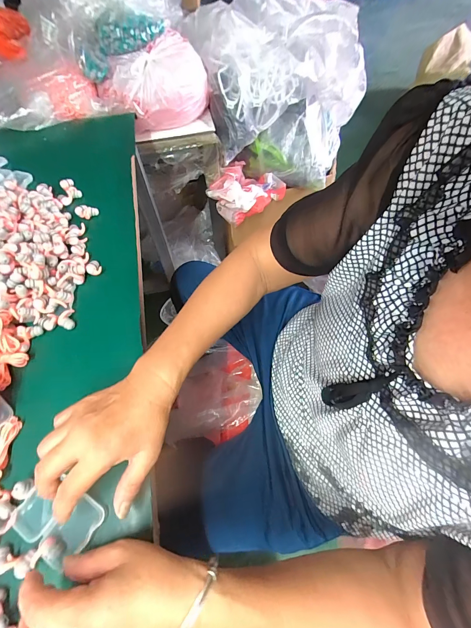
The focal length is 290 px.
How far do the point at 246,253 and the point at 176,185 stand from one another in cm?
59.7

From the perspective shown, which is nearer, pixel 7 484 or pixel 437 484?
pixel 437 484

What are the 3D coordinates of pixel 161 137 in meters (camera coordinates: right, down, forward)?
(-0.182, -0.431, 0.712)

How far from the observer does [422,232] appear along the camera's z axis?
20.2 centimetres

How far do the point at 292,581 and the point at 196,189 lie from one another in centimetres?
147.3

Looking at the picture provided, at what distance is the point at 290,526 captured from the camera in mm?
393

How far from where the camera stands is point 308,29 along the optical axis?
740 mm

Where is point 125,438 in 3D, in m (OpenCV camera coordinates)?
(-0.096, 0.109, 0.255)

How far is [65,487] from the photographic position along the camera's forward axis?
23.9 cm

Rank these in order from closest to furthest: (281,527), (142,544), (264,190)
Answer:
(142,544)
(281,527)
(264,190)

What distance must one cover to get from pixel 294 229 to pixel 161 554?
0.317 metres

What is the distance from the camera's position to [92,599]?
19.7 cm

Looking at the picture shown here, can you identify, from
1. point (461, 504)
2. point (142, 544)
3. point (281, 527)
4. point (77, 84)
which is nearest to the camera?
point (461, 504)

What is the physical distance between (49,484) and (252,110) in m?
0.840

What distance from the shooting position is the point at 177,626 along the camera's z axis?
20.4 cm

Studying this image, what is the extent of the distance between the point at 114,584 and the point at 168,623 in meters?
0.047

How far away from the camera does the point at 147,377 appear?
0.281 m

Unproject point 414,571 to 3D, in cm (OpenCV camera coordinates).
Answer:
(14.5, 20.8, 23.6)

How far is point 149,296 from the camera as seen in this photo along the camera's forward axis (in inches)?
44.44

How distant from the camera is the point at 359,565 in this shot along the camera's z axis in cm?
25.5

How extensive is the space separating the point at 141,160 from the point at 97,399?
2.192 feet

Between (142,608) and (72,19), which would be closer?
(142,608)

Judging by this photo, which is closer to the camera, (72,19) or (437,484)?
(437,484)
